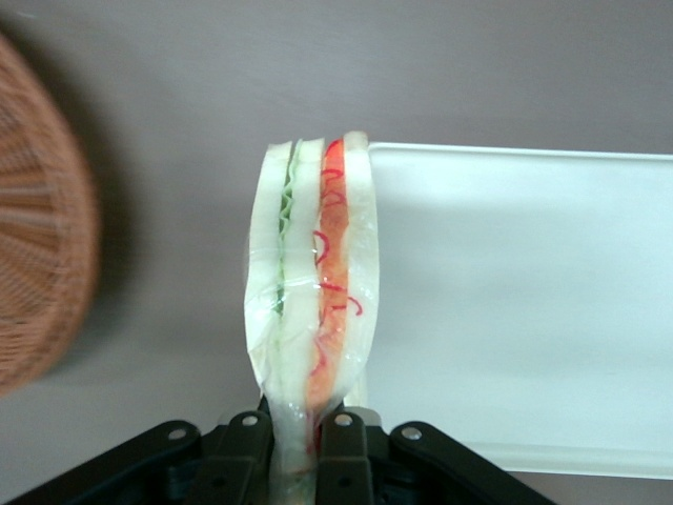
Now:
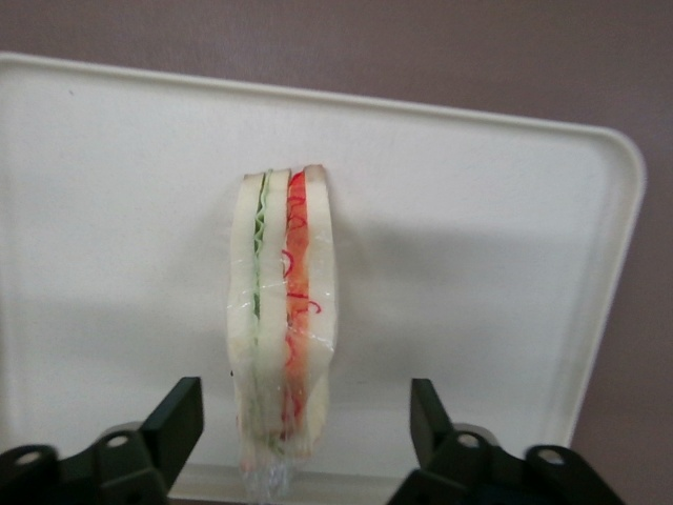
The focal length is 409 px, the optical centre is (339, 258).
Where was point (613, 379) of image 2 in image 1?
out of view
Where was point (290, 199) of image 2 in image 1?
moved
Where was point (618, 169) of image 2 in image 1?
out of view
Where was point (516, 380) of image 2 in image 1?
out of view
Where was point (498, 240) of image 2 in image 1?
out of view
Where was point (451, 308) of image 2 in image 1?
out of view
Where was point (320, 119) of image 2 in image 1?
[599, 170]
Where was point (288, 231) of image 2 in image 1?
moved
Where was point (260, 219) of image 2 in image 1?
moved
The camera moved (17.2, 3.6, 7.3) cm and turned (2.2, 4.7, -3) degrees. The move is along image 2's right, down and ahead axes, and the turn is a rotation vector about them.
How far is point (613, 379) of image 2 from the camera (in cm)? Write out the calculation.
In image 1: out of view, so can't triangulate
Estimated depth ≈ 27.4 cm
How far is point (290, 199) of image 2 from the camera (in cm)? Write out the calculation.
In image 1: it moved, so can't triangulate
Estimated depth ≈ 20.9 cm
